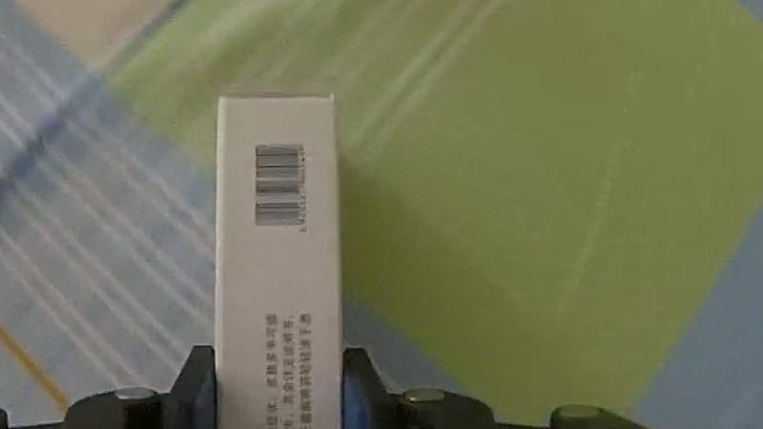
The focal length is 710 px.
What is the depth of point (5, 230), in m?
0.189
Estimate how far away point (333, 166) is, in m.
0.135
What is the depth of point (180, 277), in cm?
17.9
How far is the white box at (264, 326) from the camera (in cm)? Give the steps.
Physical span ≈ 2.3 cm
Edge pixels: (215, 326), (339, 326)
Span in pixels = 339 - 215 = 124 px
Distance = focal length × physical span / span in pixels = 710 × 2.3 / 124 = 13.2 cm
